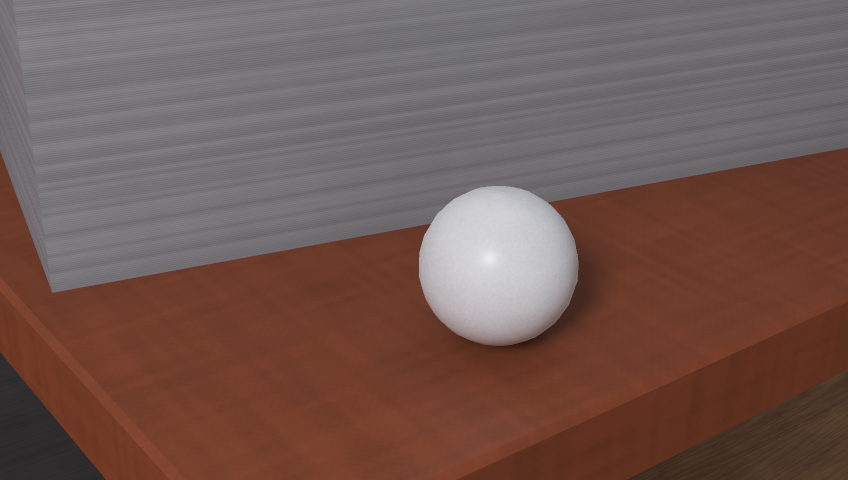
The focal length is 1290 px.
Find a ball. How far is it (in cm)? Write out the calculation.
Location: (498, 265)
Edges: (419, 266), (578, 266)
Span in the image = 578 − 419 = 159 px
True span ≈ 4.2 cm
Distance from the camera = focal length × true span ÷ span in the image = 1290 × 4.2 ÷ 159 = 34.1 cm
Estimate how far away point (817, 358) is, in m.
0.382
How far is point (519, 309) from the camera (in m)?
0.330
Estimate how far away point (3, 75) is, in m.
0.400
